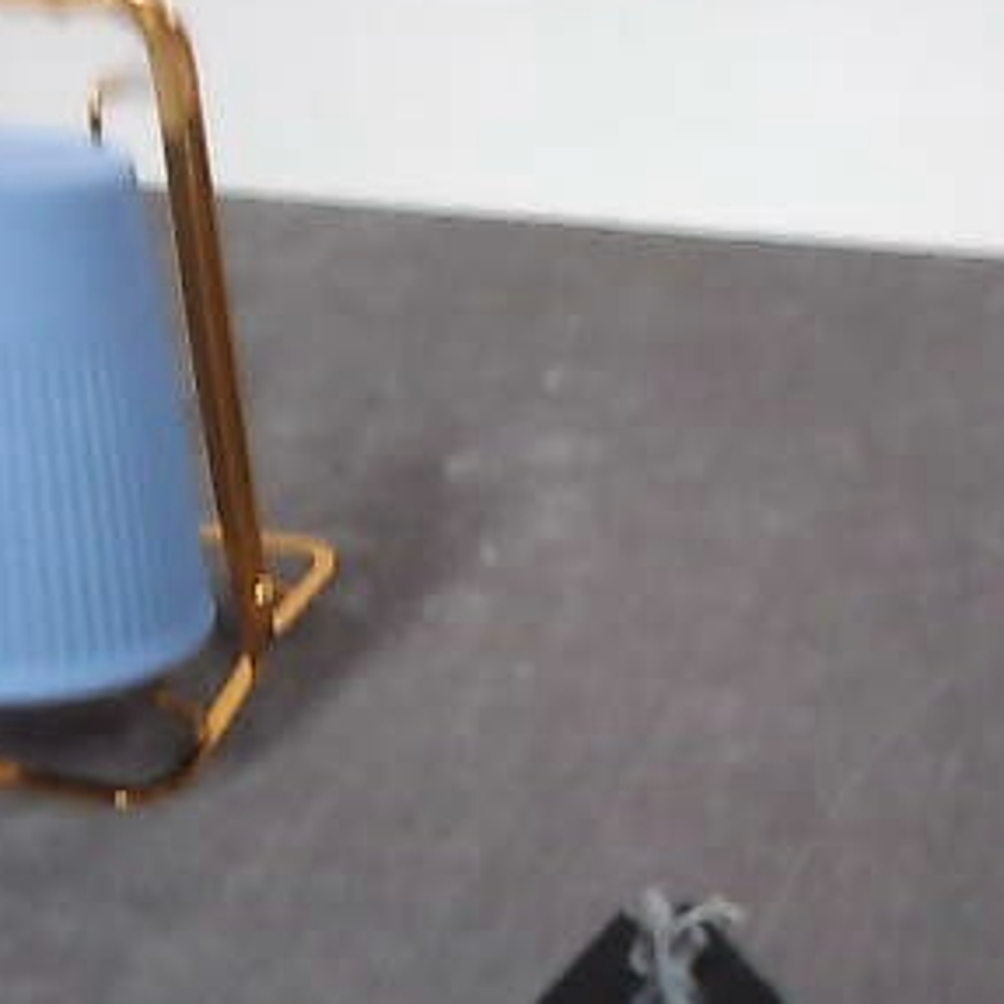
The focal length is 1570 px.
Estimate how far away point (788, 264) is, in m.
0.713
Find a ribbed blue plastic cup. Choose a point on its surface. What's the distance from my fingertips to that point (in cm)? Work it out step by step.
Where the fingertips would meet: at (673, 950), depth ≈ 13.4 cm
Ribbed blue plastic cup: at (5, 421), depth ≈ 31.4 cm
Ahead = object depth - fingertip depth = 31.4 - 13.4 = 18.0 cm
Right of the fingertips ≈ -13.2 cm
Down from the fingertips ≈ -7.0 cm
Distance = √(ahead² + right² + down²) = √(18.0² + (-13.2)² + (-7.0)²) = 23.4 cm
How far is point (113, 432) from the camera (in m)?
0.327
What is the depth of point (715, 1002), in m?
0.110
